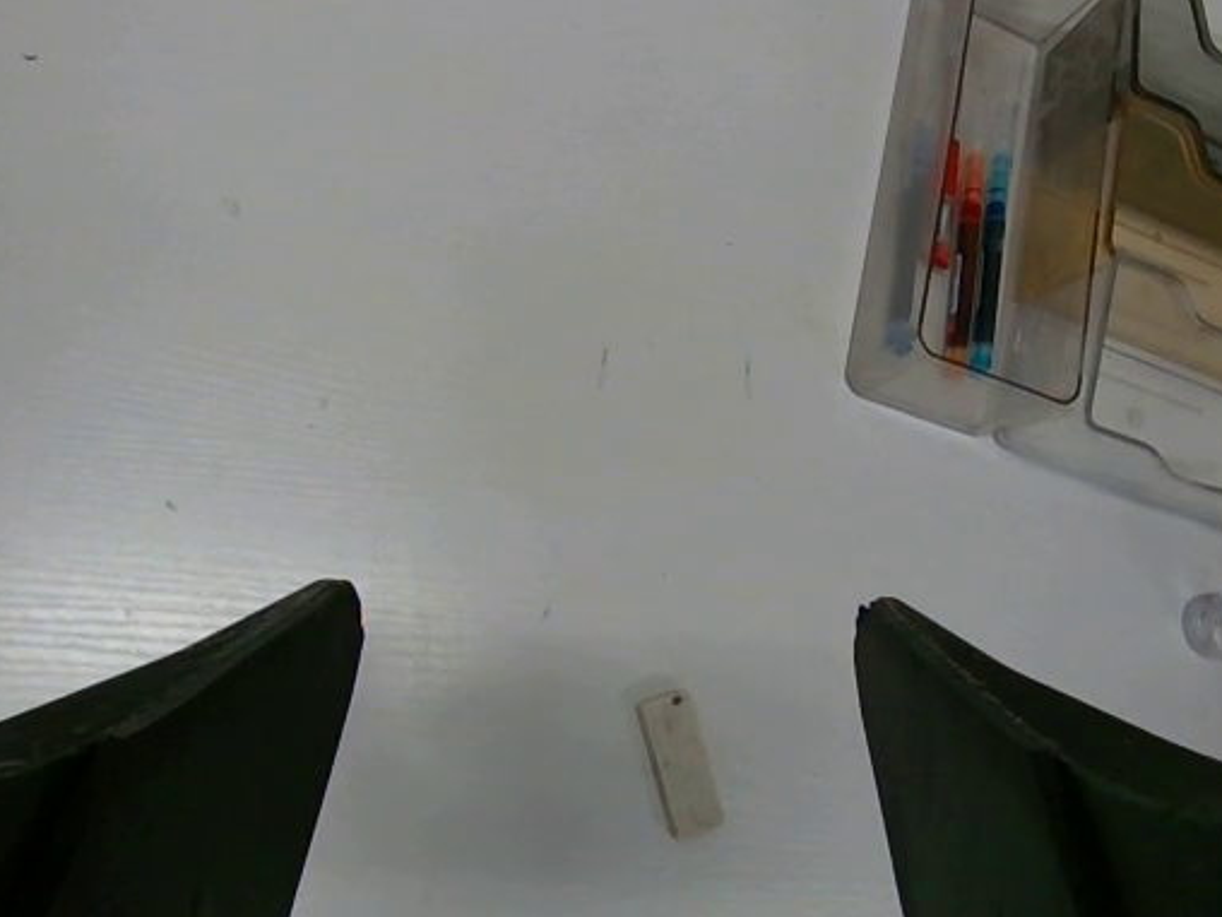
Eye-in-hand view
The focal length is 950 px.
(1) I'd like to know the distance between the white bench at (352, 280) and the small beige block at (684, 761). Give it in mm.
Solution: 226 millimeters
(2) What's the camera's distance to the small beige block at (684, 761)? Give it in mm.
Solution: 364 millimeters
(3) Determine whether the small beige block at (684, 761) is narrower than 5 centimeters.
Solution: yep
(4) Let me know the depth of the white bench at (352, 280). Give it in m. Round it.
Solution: 0.36 meters
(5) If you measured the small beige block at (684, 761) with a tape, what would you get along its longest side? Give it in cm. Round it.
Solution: 6 centimeters
